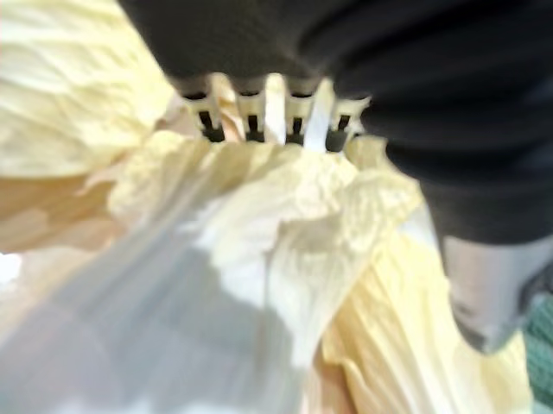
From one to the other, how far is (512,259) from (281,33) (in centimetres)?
7.9

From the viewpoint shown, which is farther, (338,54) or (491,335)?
(491,335)

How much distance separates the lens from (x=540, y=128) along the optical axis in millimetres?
46

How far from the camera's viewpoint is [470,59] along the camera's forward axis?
0.04 meters

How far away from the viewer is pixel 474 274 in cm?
7.3

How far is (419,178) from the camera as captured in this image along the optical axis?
66 millimetres

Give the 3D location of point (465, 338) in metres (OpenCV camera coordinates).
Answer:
(0.064, 0.044, 0.093)

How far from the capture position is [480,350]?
0.09m

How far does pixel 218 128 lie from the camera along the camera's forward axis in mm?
155

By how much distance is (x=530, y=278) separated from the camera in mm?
67

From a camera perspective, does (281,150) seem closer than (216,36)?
No

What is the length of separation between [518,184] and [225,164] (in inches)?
6.58

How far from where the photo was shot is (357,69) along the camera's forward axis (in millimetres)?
58

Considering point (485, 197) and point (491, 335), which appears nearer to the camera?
point (485, 197)

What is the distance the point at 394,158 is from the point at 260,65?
5.7 cm

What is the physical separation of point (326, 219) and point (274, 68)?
0.352 ft

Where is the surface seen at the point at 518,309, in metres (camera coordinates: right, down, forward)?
(0.066, 0.027, 0.073)

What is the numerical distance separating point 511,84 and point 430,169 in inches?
0.84

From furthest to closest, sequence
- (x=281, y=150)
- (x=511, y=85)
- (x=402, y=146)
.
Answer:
(x=281, y=150) → (x=402, y=146) → (x=511, y=85)

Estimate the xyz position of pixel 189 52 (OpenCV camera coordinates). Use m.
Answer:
(-0.030, -0.052, 0.083)

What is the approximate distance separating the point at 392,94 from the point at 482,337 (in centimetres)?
8.5

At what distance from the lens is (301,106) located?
0.466ft

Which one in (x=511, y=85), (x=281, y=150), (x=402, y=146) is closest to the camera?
(x=511, y=85)
